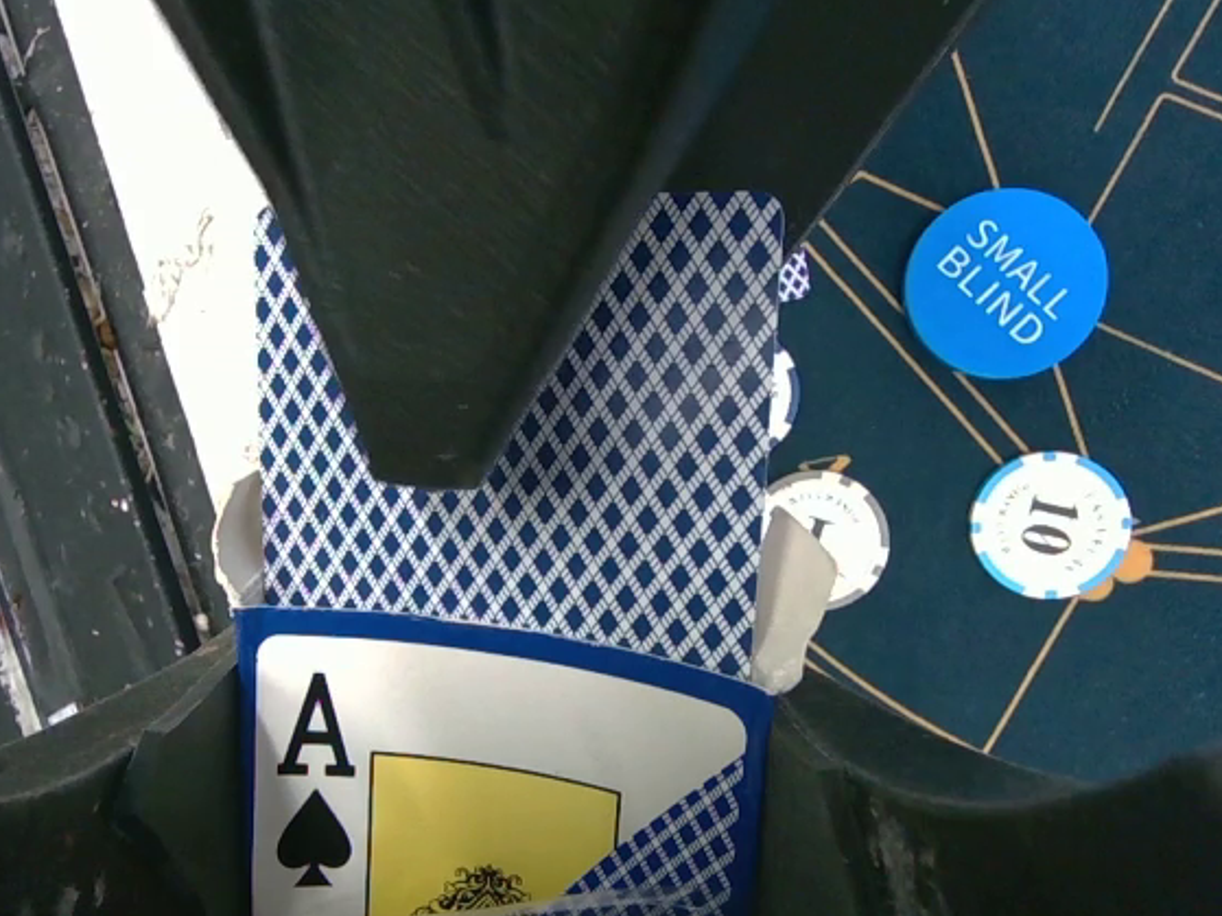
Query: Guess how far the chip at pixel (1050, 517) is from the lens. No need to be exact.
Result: Approx. 9 in
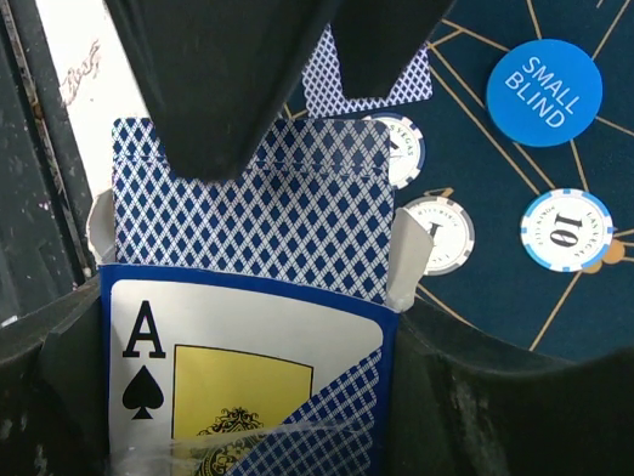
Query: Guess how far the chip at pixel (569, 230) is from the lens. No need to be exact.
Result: Approx. 9 in
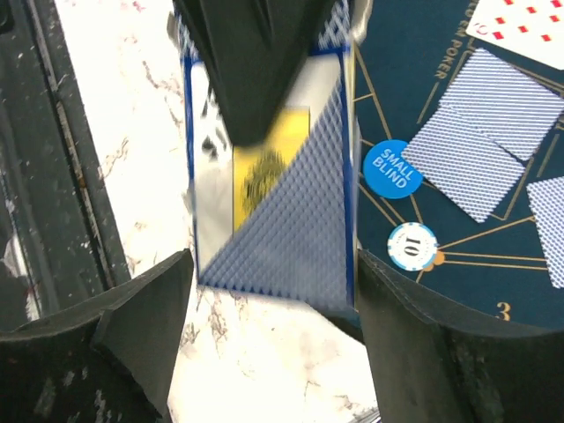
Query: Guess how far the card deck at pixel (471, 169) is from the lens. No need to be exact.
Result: Approx. 11 in
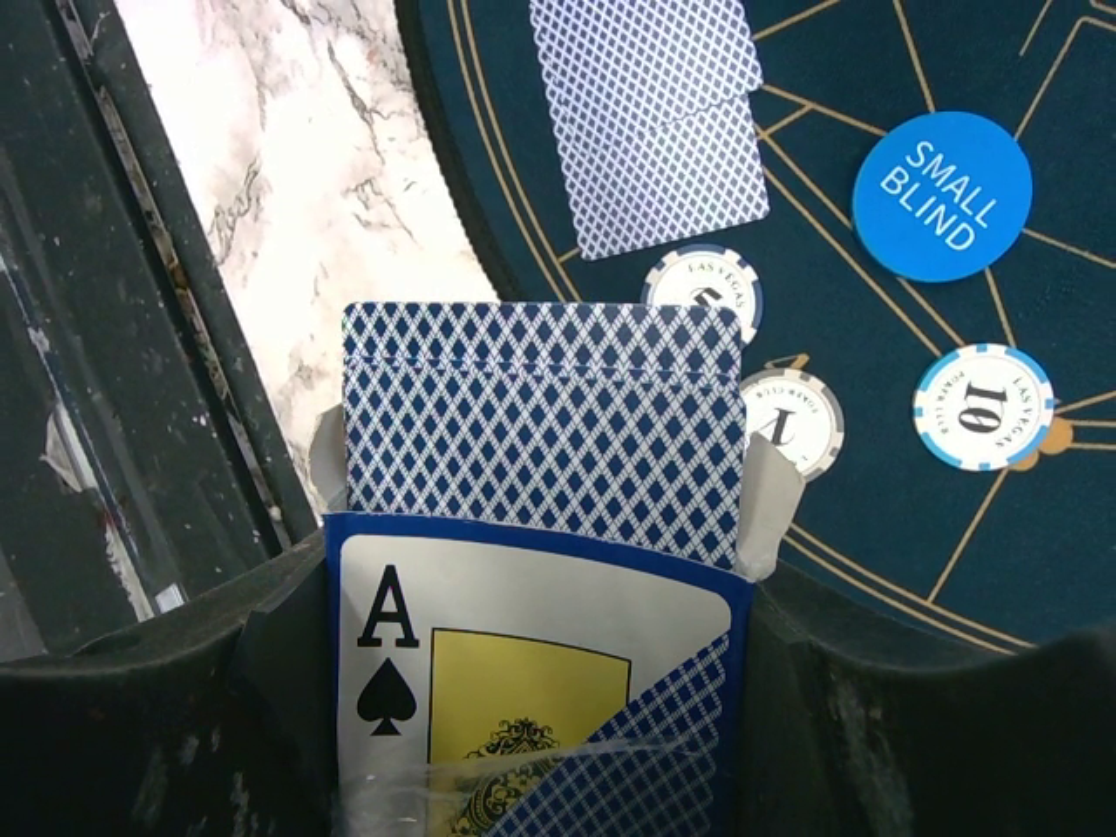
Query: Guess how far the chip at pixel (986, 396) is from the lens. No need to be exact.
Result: Approx. 8 in
